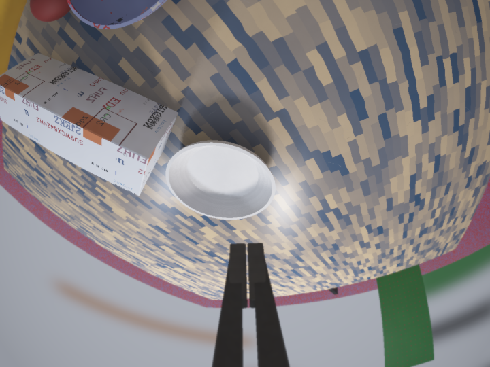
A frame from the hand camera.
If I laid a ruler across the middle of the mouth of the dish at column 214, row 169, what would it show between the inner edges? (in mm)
105
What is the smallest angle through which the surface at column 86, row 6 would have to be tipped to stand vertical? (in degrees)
24
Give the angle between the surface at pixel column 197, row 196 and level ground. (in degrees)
45
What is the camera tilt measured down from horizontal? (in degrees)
43
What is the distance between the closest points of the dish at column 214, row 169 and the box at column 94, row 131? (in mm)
11
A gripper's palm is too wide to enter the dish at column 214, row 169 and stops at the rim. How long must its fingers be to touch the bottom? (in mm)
19
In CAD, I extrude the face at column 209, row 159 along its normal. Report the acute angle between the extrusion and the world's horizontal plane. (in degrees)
90
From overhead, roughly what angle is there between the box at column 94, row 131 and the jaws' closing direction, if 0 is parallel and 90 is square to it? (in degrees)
32
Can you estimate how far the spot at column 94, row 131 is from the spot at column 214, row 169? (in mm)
125
